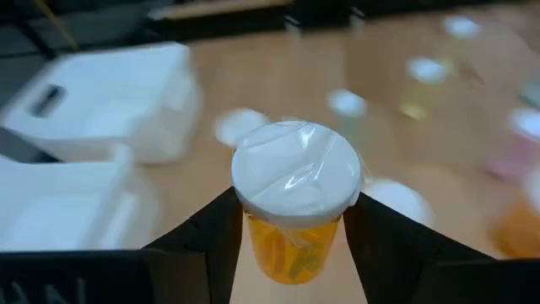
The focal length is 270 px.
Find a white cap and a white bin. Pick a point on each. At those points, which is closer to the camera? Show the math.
White cap: at (297, 171), depth ≈ 9.1 cm
White bin: at (111, 96), depth ≈ 41.4 cm
Comparison: 9.1 < 41.4
Closer: white cap
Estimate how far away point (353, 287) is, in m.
0.213
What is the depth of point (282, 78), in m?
0.400
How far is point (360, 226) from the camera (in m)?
0.086
